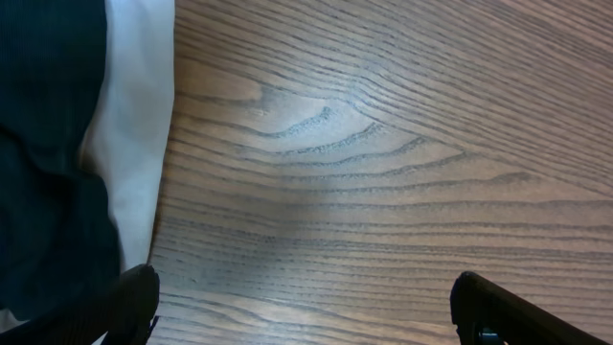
How far does the TCP still need to travel forward to reach the level of the black garment @ 58,234? A rough figure will do.
=> 4 centimetres.
Can you confirm the black garment @ 58,234 lies to the right of the end effector?
=> No.
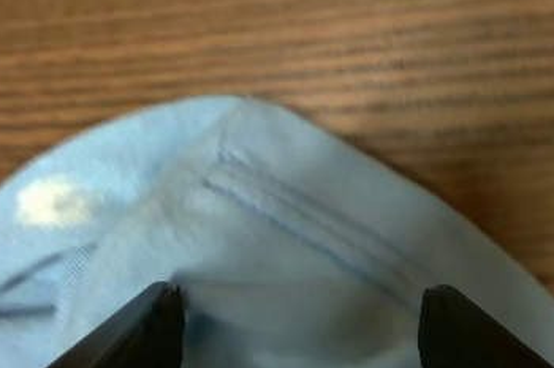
How far does the TCP still need to travel forward to reach the level of the blue fabric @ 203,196? A rough figure will do.
=> 3 centimetres.
Can you confirm the blue fabric lies to the right of the end effector?
=> No.
